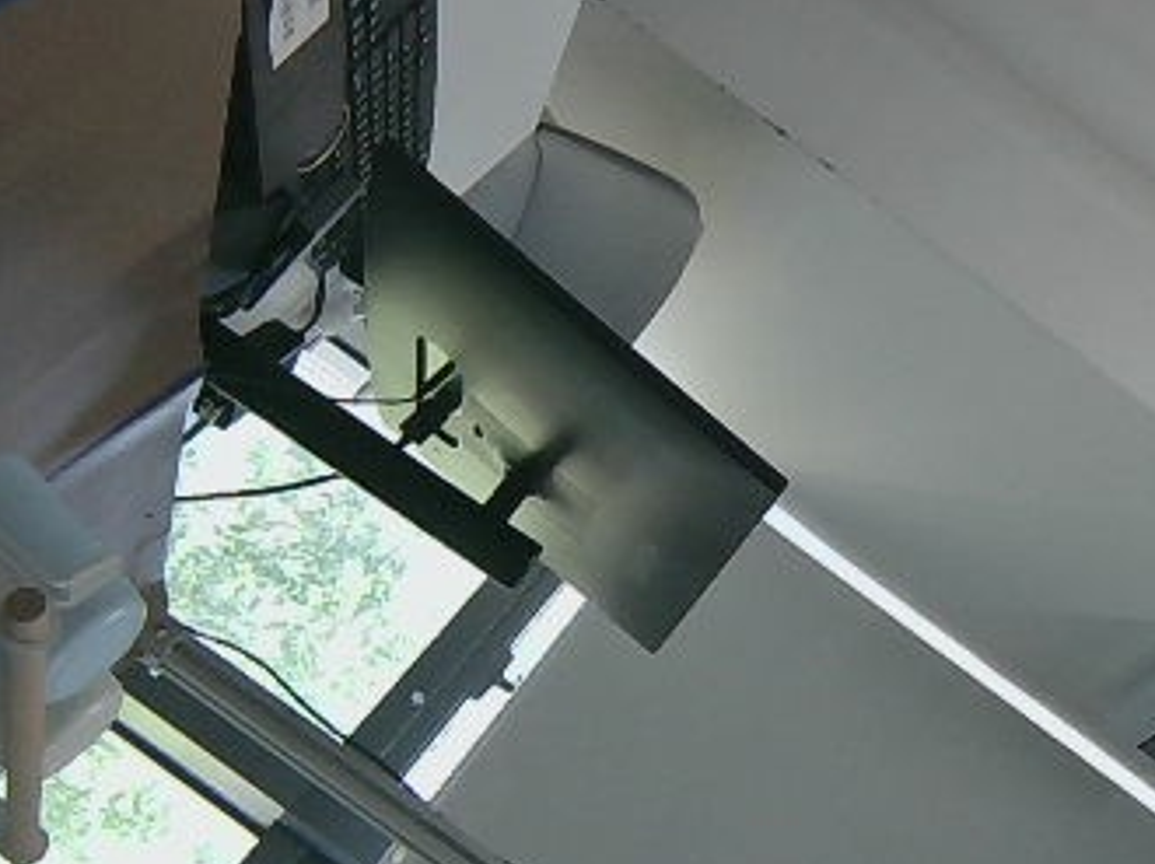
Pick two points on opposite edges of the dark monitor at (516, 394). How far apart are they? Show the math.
Actual size: about 31.6 cm
Edges: (361, 262), (718, 566)
Size in the image = sqrt((718 - 361)^2 + (566 - 262)^2) = 469 px
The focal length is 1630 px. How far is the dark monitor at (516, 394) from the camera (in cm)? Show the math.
Depth = focal length * actual size / size in the image = 1630 * 31.6 / 469 = 109.8 cm
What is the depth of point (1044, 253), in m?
2.404
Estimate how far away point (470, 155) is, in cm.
161.1
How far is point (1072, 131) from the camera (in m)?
2.504
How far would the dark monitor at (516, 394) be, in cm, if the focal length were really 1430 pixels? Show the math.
Depth = focal length * actual size / size in the image = 1430 * 31.6 / 469 = 96.3 cm
